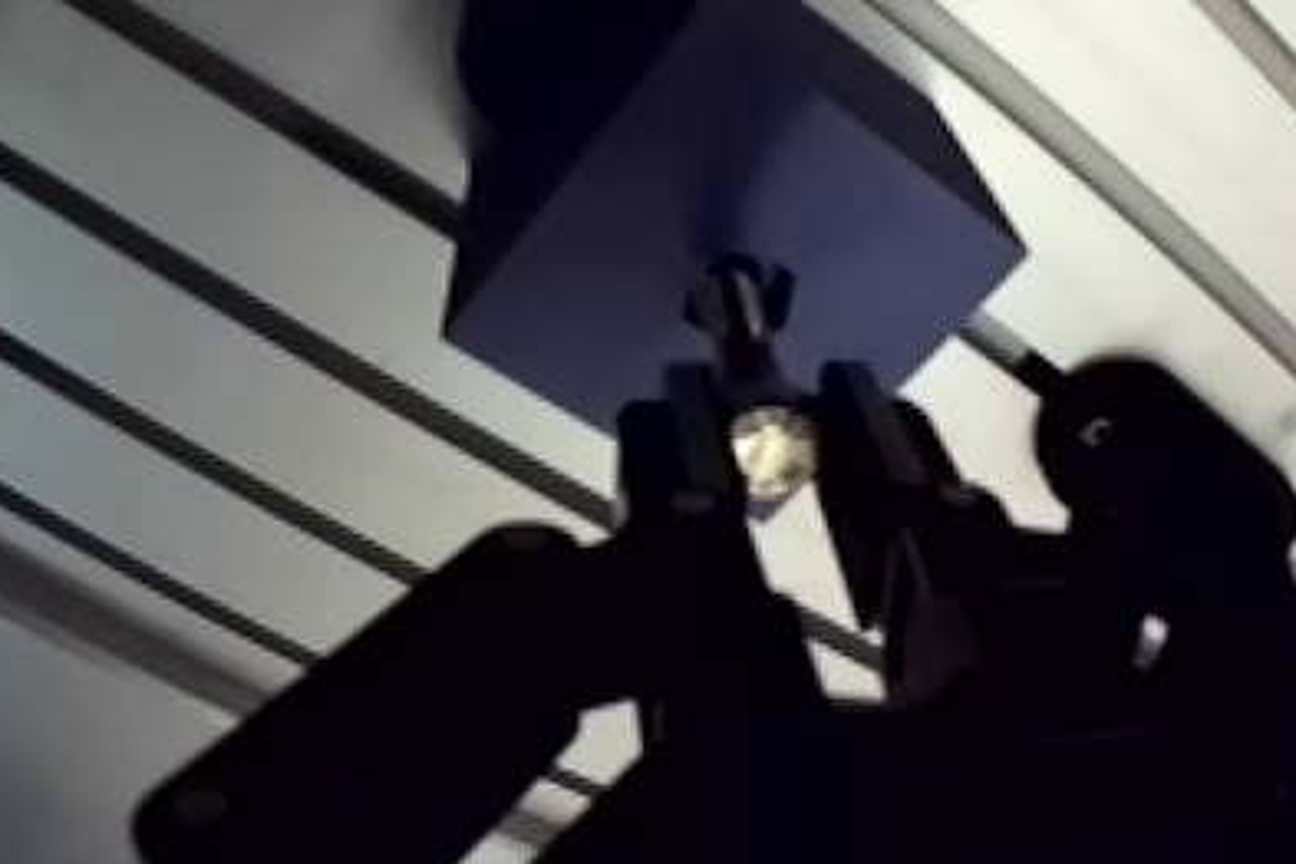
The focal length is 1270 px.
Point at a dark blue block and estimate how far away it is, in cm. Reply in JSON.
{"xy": [700, 133], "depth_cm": 20.1}
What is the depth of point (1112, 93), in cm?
26.7
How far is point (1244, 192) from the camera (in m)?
0.278
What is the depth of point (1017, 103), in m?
0.277
